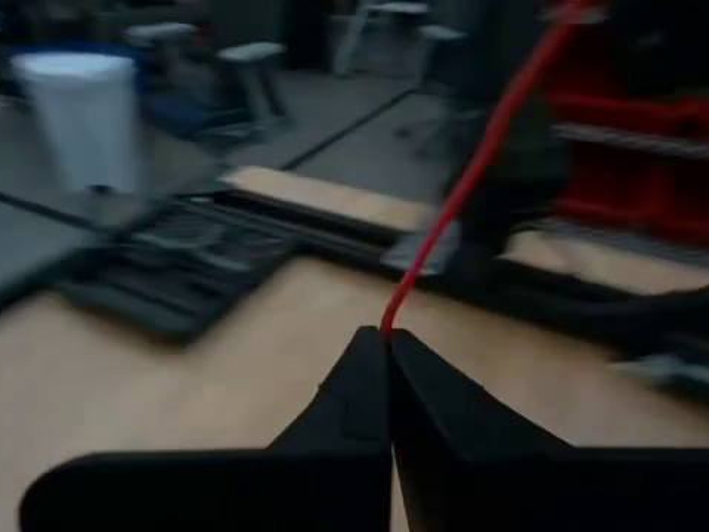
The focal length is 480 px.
the spot at column 216, row 235 depth (inches) = 20
true distance the spot at column 660, row 271 to the spot at column 151, row 220 (inches) = 22
estimated depth of the spot at column 381, row 178 (inches) = 103
camera range to the spot at column 42, row 442 (inches) = 12
